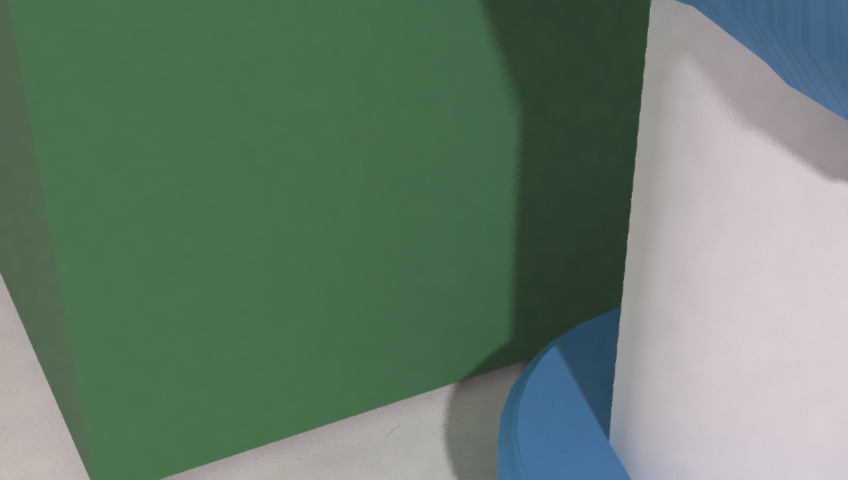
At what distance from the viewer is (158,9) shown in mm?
273

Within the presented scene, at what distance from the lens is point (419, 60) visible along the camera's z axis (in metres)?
0.308

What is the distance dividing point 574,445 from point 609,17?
101 mm

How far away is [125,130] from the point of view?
0.929 feet

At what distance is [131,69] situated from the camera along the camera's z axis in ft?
0.909

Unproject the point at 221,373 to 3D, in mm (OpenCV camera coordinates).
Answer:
(-48, 32, 327)

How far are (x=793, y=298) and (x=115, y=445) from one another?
0.537 feet

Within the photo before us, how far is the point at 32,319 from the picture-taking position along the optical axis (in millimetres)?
361

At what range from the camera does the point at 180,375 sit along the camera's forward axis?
12.67 inches

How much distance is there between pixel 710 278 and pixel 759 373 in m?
0.020

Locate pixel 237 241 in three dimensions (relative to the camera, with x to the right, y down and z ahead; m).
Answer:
(-0.042, 0.000, 0.310)

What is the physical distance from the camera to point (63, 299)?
29.7 centimetres

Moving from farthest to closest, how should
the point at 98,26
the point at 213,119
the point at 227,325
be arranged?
the point at 227,325
the point at 213,119
the point at 98,26

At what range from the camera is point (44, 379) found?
371 millimetres

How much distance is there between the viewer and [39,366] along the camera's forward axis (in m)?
0.376

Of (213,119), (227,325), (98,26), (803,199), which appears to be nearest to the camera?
(803,199)

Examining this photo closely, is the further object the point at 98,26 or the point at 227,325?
the point at 227,325

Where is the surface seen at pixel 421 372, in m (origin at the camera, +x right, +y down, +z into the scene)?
(-0.001, 0.034, 0.358)

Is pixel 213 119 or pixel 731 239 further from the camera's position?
pixel 213 119

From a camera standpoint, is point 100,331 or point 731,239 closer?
point 731,239

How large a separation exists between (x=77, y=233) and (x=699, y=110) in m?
0.133

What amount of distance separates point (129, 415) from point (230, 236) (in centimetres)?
5.0
